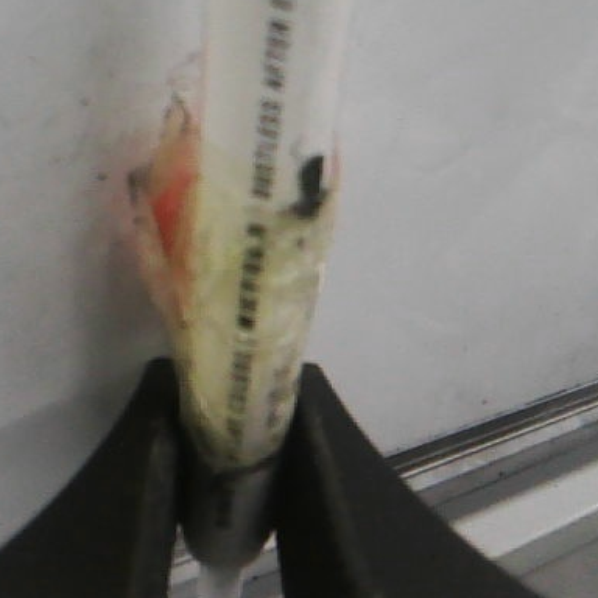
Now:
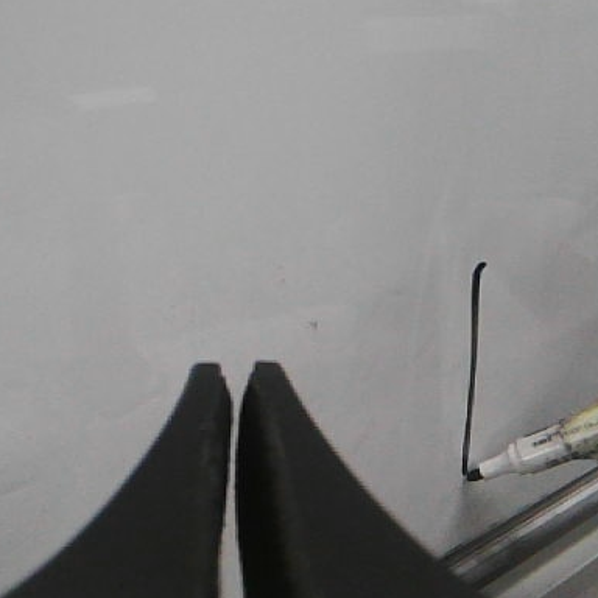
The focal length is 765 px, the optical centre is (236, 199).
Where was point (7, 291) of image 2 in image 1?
out of view
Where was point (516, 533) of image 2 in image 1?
out of view
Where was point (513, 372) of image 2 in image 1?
out of view
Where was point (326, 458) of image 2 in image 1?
on the gripper
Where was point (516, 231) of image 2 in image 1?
out of view
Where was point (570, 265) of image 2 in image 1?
out of view
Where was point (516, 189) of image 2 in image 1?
out of view
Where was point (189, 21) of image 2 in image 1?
out of view
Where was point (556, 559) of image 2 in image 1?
out of view
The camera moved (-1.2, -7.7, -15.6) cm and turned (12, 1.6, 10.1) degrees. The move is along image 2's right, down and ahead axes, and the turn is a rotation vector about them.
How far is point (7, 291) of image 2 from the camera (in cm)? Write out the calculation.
Same point in image 1: out of view, so can't triangulate
Depth ≈ 20.0 cm
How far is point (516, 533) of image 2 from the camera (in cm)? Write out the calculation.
Same point in image 1: out of view, so can't triangulate
Depth ≈ 35.5 cm
